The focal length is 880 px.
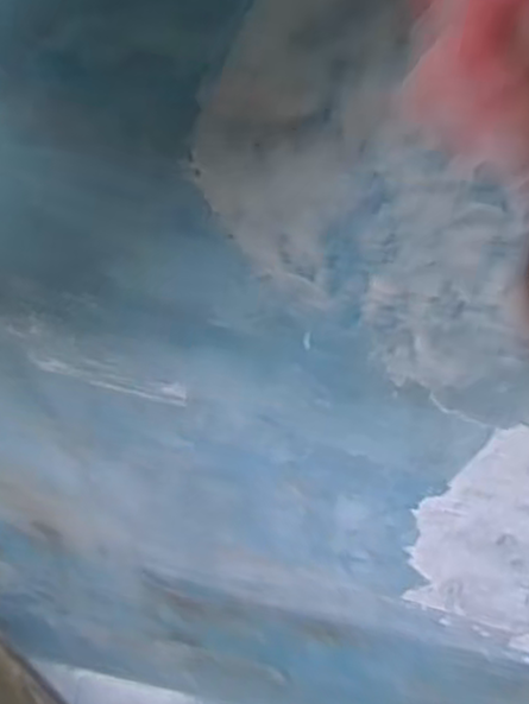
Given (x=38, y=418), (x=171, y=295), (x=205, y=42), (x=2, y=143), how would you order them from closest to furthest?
(x=205, y=42), (x=2, y=143), (x=171, y=295), (x=38, y=418)

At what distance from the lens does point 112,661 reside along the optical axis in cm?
145.7

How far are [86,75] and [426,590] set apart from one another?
26.32 inches

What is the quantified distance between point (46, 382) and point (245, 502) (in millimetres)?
222

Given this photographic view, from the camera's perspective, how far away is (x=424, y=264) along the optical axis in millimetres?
516

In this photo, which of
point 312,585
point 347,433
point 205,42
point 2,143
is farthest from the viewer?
point 312,585

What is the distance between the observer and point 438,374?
60.1 centimetres

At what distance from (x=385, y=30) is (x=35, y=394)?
48.5 cm

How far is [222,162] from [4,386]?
37.2cm

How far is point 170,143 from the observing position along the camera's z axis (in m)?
0.48

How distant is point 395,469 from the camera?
2.390ft

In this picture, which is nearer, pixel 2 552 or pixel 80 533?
pixel 80 533

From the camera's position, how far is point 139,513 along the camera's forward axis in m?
0.93

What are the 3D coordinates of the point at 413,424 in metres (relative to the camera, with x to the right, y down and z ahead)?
(0.111, 0.054, 0.662)

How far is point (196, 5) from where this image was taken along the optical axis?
0.41m

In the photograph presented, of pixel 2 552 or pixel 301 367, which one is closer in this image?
pixel 301 367

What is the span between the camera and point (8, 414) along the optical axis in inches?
31.96

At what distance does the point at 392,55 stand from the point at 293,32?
47 mm

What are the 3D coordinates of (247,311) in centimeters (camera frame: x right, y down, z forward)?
(-1.1, -2.7, 59.2)

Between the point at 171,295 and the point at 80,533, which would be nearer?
the point at 171,295

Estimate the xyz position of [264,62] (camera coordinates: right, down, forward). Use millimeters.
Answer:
(0, -140, 426)

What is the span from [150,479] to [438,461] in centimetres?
28.6

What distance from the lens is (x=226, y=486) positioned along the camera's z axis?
814 millimetres
